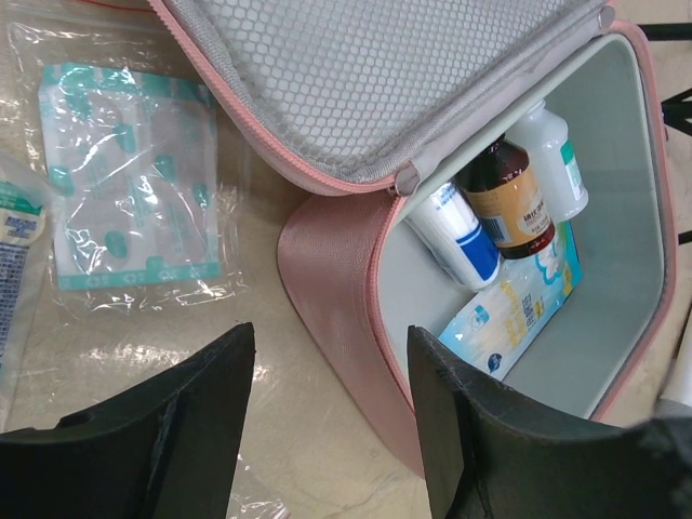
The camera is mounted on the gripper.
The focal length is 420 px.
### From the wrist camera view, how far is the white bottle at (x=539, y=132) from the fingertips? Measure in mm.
206 mm.

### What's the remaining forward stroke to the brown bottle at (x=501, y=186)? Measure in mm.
125 mm.

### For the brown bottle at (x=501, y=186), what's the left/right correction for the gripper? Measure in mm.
100 mm to the right.

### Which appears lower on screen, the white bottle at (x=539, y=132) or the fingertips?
The fingertips.

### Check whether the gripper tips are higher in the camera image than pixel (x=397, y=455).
Yes.

